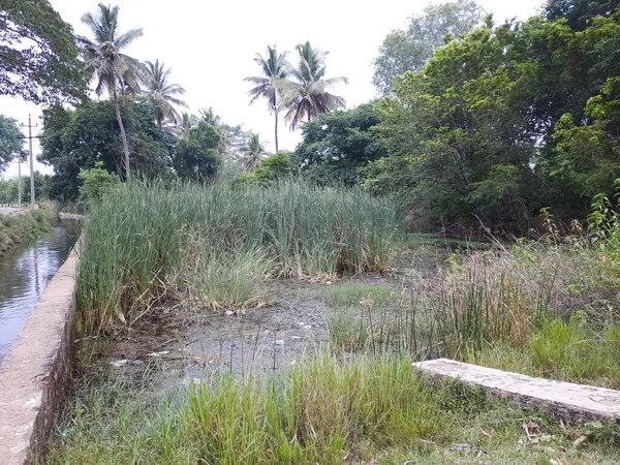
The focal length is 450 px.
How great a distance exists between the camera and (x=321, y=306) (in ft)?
15.5

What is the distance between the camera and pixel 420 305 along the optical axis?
421 centimetres

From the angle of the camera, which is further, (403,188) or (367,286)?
(403,188)

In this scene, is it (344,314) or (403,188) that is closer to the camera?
(344,314)

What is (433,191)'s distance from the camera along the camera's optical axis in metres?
11.7

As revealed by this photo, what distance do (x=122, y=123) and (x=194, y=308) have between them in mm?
23469

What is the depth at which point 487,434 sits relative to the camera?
6.16 ft

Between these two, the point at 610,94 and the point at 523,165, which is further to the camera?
the point at 523,165

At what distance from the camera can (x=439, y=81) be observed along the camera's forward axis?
11.8m

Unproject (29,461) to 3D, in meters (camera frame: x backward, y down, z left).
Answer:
(-1.62, 0.83, 1.01)

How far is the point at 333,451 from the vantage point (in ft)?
5.81

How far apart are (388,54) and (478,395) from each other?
2414 cm

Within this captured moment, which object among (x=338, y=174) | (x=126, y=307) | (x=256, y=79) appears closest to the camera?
(x=126, y=307)

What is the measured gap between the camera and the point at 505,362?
2.63 metres

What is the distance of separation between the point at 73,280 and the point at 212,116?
3814 centimetres

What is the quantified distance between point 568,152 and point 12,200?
5201 cm

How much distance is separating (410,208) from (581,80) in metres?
5.05

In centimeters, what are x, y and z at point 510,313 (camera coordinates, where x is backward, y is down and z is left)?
(-299, 54, -133)

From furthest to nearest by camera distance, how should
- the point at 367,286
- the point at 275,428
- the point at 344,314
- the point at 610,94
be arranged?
the point at 610,94 > the point at 367,286 > the point at 344,314 > the point at 275,428

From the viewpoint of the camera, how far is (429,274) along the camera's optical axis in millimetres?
5098

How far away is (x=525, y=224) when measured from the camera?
427 inches

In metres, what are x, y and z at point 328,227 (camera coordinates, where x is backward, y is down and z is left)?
(-6.63, -0.07, -0.27)

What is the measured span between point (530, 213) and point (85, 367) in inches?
406
